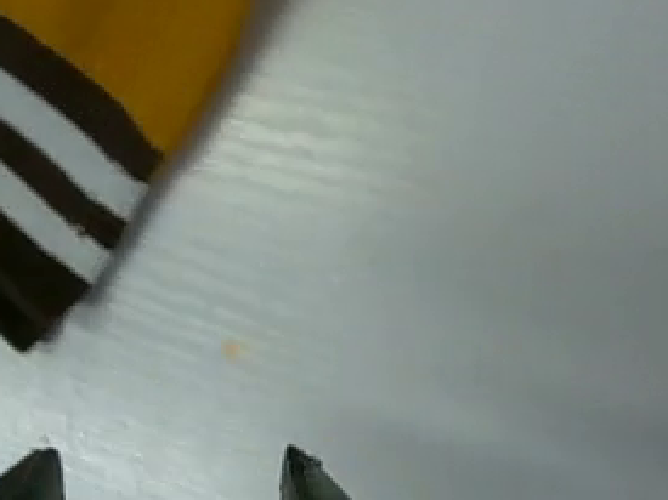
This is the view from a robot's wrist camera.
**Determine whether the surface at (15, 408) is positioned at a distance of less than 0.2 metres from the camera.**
No

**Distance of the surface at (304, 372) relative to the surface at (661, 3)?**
117 millimetres

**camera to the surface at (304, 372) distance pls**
245 millimetres

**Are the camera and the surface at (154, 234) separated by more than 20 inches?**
No

